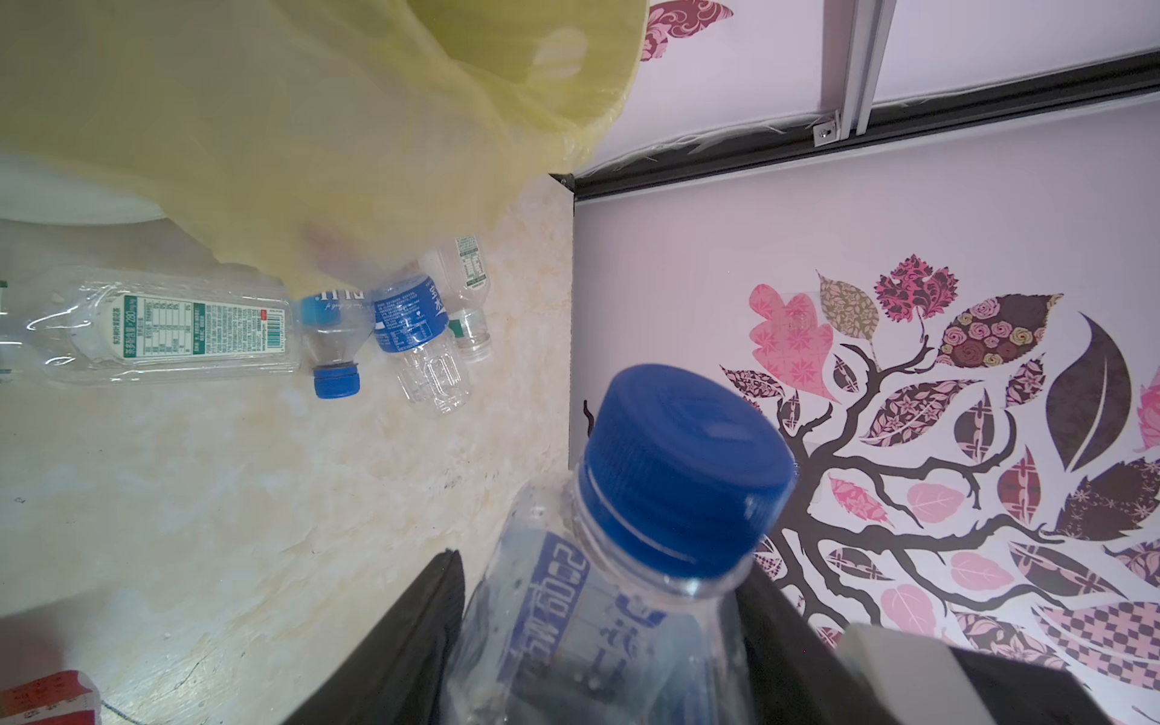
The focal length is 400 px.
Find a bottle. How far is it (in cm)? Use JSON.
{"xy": [110, 328], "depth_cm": 19.8}
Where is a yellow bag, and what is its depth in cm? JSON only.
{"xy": [336, 134], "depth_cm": 5.7}
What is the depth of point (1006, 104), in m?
0.48
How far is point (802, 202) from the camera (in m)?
0.60
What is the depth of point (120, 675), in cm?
23.9
